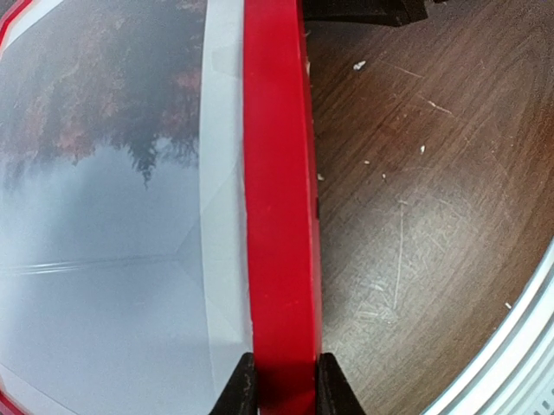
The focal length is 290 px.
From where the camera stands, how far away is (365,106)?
159 mm

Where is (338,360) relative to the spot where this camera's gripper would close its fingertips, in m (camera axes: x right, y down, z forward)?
(0.031, 0.032, 0.062)

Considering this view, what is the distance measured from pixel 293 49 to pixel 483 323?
0.188 m

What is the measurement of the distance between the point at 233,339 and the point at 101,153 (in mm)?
133

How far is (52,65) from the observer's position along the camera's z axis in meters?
0.161

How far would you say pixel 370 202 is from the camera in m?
0.158

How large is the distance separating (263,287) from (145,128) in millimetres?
123

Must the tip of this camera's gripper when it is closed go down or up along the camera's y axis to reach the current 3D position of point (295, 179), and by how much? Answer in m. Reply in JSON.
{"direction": "up", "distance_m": 0.063}

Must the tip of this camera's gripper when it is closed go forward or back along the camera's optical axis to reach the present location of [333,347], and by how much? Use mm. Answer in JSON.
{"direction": "forward", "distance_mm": 64}

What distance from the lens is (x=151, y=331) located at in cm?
14.4

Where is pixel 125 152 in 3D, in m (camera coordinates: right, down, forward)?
(-0.092, -0.037, 0.150)

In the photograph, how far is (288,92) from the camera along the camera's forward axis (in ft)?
0.268

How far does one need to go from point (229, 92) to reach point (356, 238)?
104 mm

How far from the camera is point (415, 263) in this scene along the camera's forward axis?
0.155 m

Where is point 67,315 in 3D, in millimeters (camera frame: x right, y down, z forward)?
(-143, 66, 149)

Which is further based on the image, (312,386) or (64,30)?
(64,30)

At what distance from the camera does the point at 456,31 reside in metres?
0.156

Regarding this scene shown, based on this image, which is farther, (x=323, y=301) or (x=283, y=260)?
(x=323, y=301)

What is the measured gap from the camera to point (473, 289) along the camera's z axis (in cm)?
15.1

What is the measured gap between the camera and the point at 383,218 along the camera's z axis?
6.19 inches

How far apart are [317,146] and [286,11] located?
0.276 ft

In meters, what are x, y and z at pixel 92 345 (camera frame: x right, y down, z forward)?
(-0.123, 0.083, 0.146)

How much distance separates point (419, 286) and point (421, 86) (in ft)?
0.404

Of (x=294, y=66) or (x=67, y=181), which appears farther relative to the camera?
(x=67, y=181)

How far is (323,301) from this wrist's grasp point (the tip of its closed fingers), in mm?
69
